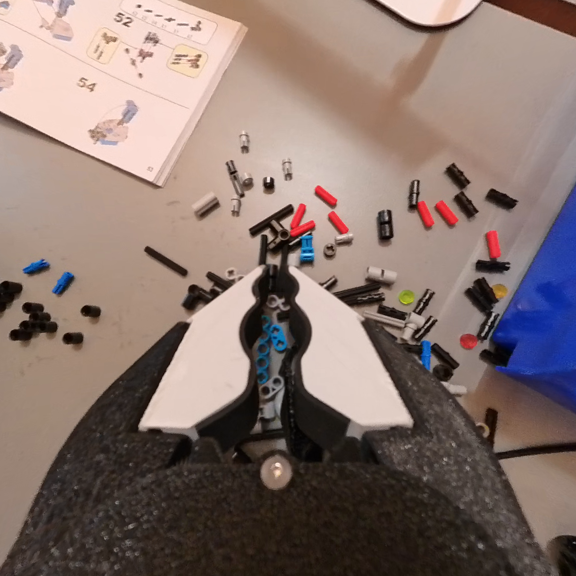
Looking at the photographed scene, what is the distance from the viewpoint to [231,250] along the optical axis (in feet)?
0.570

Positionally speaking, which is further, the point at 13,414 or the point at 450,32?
the point at 450,32

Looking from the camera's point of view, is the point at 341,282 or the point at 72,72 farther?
the point at 72,72

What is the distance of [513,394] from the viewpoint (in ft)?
0.504

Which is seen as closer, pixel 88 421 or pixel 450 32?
pixel 88 421

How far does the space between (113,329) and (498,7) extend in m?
0.321

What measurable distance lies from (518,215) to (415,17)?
143mm

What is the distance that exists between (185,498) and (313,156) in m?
0.183

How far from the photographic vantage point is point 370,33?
0.622ft

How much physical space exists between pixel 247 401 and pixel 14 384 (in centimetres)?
19.4

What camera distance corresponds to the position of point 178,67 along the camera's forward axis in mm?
192

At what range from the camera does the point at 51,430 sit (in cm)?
16.2

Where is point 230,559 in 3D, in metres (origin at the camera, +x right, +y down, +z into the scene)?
(-0.009, 0.041, 0.040)

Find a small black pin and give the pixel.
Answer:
[272, 272]

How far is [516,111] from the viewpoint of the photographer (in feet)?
0.580

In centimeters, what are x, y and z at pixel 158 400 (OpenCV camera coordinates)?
(-3.2, 2.8, 6.7)

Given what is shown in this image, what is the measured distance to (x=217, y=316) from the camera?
0.096 m

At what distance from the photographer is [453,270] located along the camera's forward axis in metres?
0.165
